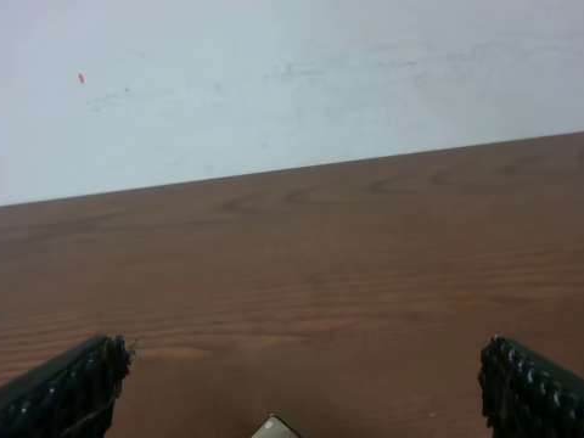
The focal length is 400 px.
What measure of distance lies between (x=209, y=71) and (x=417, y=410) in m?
0.479

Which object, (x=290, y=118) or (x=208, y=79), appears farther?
(x=290, y=118)

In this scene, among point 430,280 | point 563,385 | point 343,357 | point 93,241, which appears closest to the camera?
point 563,385

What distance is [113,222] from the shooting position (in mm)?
523

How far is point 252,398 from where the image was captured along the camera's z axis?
278 mm

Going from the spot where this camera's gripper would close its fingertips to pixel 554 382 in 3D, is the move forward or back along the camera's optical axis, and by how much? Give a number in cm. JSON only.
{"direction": "back", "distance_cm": 2.4}

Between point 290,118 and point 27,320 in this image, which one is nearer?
point 27,320

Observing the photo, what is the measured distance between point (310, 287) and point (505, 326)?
167 millimetres

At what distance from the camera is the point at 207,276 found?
1.324 ft

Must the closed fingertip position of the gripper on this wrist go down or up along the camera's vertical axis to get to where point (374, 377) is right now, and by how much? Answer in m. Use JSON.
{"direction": "down", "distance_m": 0.080}

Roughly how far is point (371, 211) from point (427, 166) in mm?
157

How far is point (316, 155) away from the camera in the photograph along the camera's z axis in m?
0.621

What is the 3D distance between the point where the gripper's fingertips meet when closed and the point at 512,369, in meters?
0.048

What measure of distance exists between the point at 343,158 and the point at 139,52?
0.326 meters

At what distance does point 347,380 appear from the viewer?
28.3cm

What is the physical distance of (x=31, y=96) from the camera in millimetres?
534

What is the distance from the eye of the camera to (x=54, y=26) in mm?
500

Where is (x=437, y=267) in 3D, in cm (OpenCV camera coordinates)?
(14.2, 4.7, 38.1)

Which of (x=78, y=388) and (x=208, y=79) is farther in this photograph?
(x=208, y=79)

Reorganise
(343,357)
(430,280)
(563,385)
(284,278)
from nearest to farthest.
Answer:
(563,385), (343,357), (430,280), (284,278)

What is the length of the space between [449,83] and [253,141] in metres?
0.310

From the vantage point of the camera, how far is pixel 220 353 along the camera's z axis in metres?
0.315

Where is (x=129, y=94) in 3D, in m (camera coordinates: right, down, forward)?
(-0.222, -0.171, 0.547)

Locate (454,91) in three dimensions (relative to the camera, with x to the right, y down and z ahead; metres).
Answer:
(0.250, -0.196, 0.599)

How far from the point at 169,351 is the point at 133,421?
0.201 feet

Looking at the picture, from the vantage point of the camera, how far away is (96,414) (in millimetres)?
91

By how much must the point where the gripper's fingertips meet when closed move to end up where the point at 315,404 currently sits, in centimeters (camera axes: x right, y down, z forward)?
(1.4, 9.3, 17.4)
